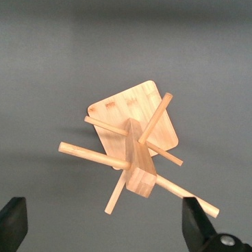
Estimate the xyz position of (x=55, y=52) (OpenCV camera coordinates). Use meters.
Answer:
(-0.158, -0.166, 0.584)

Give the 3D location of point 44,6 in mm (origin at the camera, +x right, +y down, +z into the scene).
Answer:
(-180, -266, 568)

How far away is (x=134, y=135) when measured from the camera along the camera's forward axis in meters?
0.400

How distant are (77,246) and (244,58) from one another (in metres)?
0.592

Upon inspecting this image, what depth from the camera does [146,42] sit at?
0.582 metres

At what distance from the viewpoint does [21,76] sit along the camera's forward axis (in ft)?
1.944

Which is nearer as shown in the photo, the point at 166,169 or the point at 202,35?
the point at 202,35

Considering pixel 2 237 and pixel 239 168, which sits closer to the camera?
pixel 2 237

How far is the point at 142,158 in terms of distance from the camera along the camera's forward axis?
0.295 metres

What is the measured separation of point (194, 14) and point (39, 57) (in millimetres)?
357

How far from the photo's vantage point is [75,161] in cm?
62.4

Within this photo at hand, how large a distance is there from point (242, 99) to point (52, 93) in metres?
0.432

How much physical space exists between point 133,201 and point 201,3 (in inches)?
18.66

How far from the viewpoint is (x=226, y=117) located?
60.9cm

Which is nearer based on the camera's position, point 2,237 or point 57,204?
point 2,237

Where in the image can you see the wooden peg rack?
(132, 143)

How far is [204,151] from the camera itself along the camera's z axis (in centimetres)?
62.1

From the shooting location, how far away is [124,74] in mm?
593
